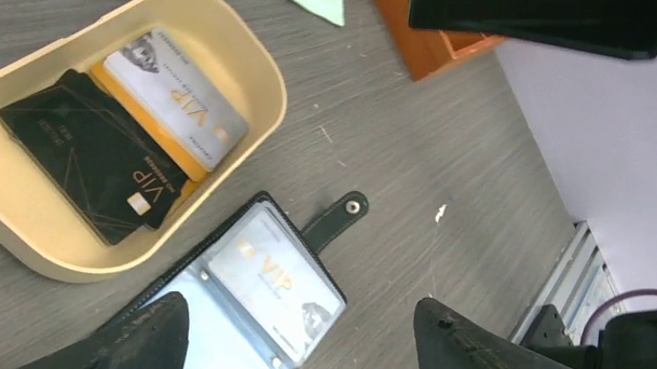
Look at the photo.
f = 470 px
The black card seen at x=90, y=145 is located 6.6 inches from the end effector's fingertips.
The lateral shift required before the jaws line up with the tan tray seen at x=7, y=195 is 5.6 inches to the left.
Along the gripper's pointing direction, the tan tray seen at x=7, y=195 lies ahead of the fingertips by 3.1 inches.
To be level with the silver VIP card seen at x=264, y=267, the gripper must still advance 3.8 inches.
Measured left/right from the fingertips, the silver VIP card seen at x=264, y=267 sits 1.0 inches to the left.
